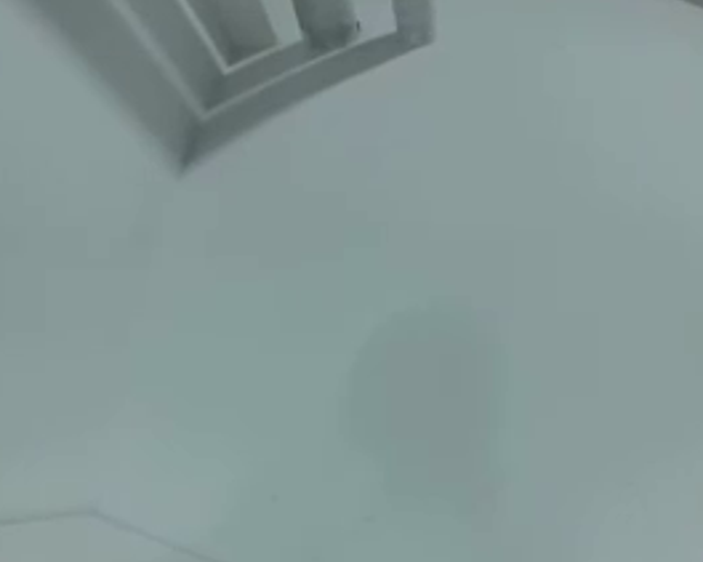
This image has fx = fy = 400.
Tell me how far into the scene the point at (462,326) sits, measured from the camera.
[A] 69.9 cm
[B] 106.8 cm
A
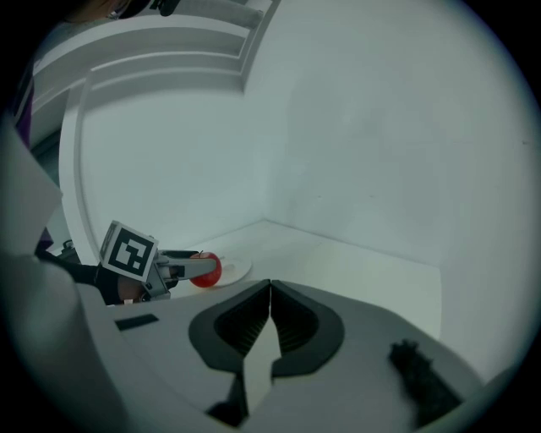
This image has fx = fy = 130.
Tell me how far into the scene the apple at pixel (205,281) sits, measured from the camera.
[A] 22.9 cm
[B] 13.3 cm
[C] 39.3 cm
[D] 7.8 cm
A
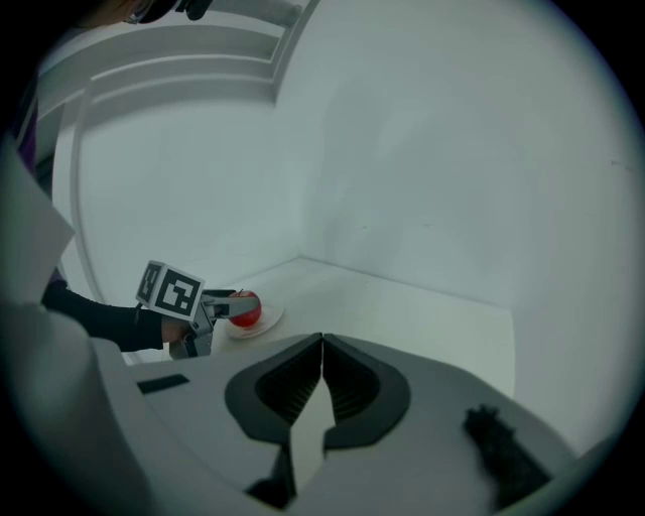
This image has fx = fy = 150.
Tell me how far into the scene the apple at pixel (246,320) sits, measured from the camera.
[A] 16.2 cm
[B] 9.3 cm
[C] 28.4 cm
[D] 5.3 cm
C
